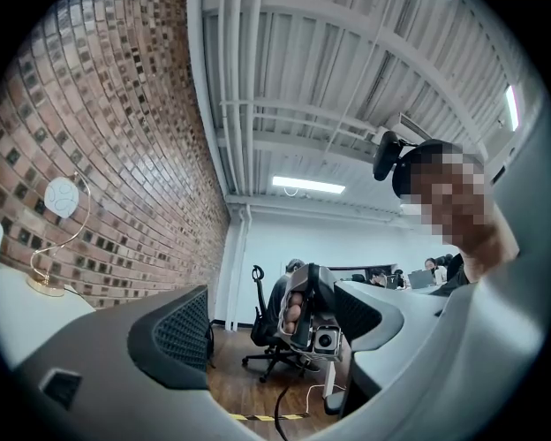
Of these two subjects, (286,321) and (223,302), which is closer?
(286,321)

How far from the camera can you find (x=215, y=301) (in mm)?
2317

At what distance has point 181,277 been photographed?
3.806 feet

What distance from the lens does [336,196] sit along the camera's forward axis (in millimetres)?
3140

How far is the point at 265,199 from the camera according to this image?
115.15 inches

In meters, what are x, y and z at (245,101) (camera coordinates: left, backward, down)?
(0.309, -1.061, -1.229)

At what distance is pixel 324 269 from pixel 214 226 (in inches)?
87.51

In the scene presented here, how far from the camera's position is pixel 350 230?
343.9cm

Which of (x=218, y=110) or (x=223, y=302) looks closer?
(x=218, y=110)

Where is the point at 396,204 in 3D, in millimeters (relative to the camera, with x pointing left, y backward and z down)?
(-3596, -3173, -442)

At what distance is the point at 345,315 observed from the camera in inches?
3.53

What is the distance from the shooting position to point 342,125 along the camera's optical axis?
155.3 cm

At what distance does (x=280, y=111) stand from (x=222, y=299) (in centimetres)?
339.2

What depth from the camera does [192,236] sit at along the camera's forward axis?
4.500 ft

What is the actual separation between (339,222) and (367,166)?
1.81m

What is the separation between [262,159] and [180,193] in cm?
167.8

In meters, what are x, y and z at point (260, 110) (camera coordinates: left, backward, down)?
(0.192, -1.478, -1.503)

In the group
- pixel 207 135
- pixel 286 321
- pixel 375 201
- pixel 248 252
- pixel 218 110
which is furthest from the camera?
pixel 375 201

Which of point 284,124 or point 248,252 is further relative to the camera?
point 248,252

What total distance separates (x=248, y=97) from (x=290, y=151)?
975mm

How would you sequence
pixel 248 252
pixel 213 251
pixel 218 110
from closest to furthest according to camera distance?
pixel 218 110
pixel 213 251
pixel 248 252

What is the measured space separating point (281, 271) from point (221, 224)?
1.59 m

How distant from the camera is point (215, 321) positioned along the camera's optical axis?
210.6 cm
